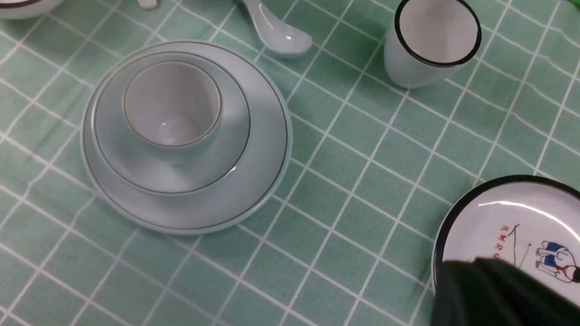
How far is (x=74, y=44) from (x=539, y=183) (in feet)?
1.465

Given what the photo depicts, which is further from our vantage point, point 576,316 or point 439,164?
point 439,164

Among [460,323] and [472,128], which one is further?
[472,128]

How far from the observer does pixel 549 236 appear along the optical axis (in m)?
0.484

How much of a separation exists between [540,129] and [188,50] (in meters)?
0.352

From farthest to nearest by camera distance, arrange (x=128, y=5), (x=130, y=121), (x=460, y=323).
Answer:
(x=128, y=5)
(x=130, y=121)
(x=460, y=323)

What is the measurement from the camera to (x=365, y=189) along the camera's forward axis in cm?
47.8

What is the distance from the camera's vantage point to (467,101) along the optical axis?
1.705ft

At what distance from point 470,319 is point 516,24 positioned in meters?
0.539

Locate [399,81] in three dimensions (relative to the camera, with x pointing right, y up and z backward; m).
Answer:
(0.105, 0.078, -0.500)

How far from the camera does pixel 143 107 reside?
39.9 centimetres

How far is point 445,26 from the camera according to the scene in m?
0.468

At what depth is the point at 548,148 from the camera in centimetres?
51.6

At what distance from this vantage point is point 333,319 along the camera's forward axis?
0.440 m

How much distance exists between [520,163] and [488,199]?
59 millimetres

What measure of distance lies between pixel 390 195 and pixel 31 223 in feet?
1.019

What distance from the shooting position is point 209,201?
436mm

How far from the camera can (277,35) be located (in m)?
0.505

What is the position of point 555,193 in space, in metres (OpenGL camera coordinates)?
(0.244, -0.028, -0.485)

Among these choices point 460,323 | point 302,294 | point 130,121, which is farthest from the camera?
point 302,294

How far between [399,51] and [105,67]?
267 mm

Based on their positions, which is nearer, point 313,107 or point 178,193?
point 178,193

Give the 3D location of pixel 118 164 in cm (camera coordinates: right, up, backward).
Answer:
(-13.7, -0.1, -41.3)
